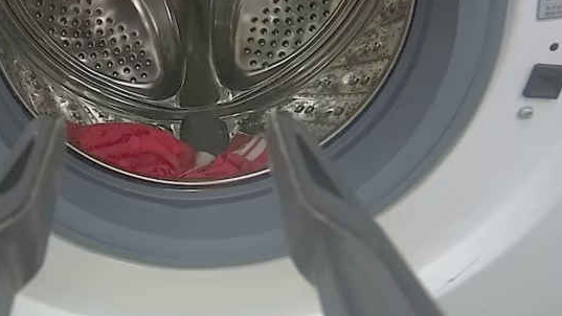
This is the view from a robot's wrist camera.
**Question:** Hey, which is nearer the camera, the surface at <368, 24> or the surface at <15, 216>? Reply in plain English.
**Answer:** The surface at <15, 216>, by the look of it.

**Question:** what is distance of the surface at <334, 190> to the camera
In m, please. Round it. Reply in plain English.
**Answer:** Around 0.09 m.

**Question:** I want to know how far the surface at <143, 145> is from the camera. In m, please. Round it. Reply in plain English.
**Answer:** I'd estimate 0.46 m.

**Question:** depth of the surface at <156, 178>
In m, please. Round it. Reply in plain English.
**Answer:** About 0.45 m.

